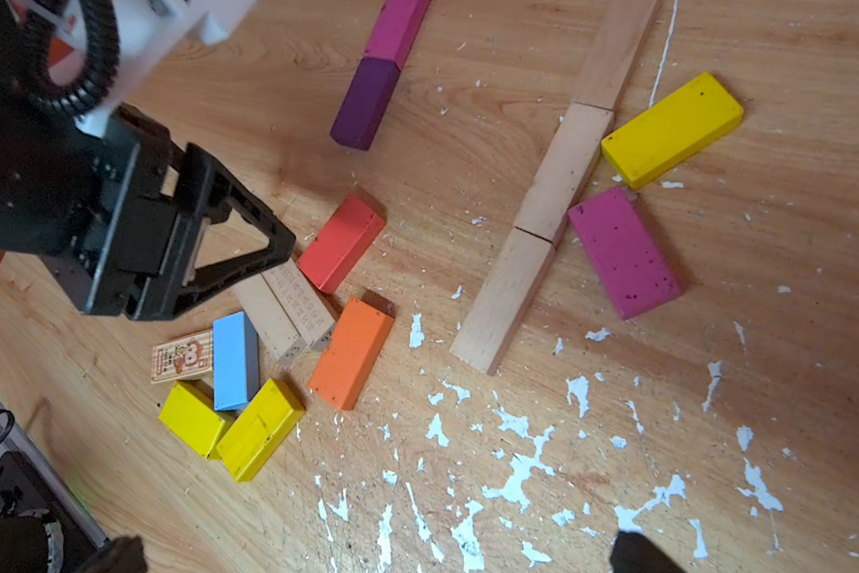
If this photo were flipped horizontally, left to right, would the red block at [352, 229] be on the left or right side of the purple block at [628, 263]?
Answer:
right
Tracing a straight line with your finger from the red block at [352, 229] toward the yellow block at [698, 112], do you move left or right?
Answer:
right
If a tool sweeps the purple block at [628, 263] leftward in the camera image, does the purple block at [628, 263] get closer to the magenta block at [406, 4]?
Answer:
yes
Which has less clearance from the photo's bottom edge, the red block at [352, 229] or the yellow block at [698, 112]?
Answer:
the red block
